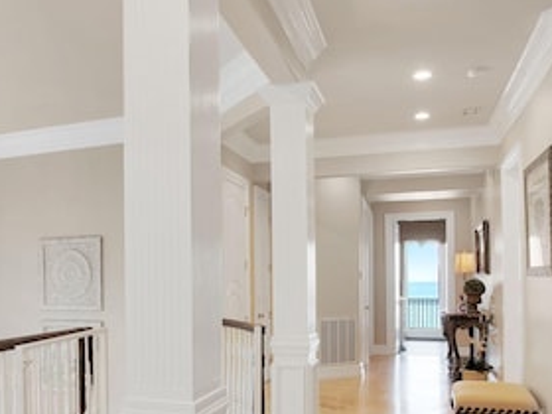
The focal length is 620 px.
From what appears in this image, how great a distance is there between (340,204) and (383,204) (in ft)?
9.93

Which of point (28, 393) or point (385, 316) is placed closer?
point (28, 393)

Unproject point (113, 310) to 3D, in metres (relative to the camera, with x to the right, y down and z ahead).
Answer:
(-1.54, 0.98, 5.70)

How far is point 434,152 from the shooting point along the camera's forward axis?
22.5ft

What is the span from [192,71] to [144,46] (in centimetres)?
17

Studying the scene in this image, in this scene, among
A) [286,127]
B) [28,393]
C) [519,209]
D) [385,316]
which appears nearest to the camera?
[28,393]

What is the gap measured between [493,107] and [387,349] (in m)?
5.58

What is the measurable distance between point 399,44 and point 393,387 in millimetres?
4389

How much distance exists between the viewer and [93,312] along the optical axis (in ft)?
18.8

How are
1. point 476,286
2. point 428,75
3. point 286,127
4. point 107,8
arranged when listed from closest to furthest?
point 107,8
point 286,127
point 428,75
point 476,286

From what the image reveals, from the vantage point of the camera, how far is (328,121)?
6.10 metres

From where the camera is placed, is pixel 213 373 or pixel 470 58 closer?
pixel 213 373

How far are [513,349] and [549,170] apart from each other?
246 cm

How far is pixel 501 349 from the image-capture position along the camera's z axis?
6.85 metres

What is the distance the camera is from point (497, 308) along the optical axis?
740cm

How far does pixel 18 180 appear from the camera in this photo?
6.12 metres

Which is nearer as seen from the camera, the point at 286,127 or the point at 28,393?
the point at 28,393

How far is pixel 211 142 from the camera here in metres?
2.09

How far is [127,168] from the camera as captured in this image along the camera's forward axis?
192 cm

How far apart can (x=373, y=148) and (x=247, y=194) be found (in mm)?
1393

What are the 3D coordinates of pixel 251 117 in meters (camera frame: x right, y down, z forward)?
(-0.22, -0.70, 5.07)

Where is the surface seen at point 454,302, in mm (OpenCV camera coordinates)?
(2897, 1647, 11141)

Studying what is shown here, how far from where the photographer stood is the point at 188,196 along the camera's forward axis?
1.85m
